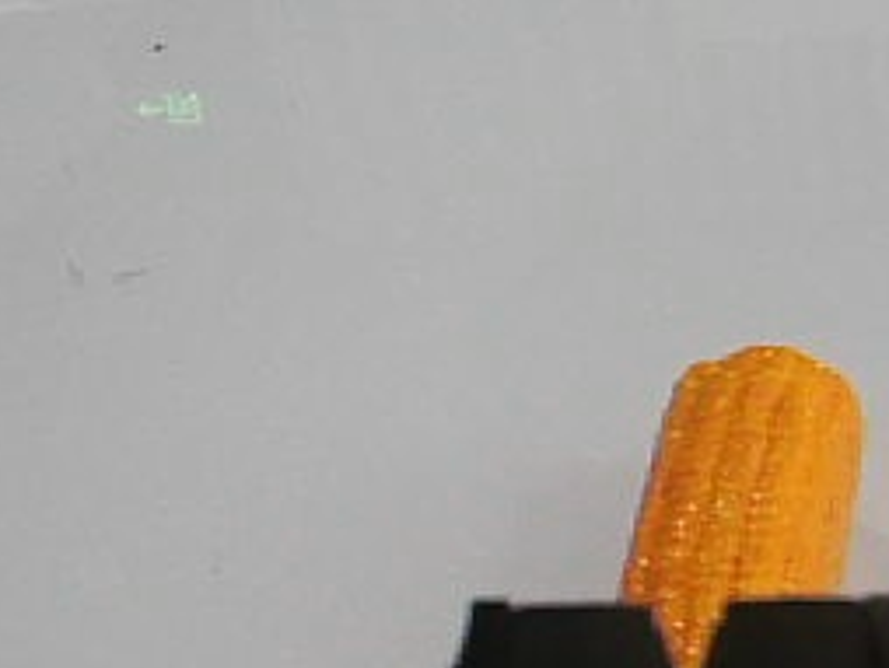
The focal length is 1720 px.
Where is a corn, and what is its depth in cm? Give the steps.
Position in the image: (750, 473)
Endpoints: (641, 510), (849, 558)
Apparent span = √((849 − 641)² + (558 − 510)²) = 213 px
Physical span ≈ 4.5 cm
Distance from the camera = focal length × physical span / apparent span = 1720 × 4.5 / 213 = 36.3 cm
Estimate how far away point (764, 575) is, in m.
0.334
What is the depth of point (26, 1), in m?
0.837
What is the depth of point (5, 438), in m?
0.486
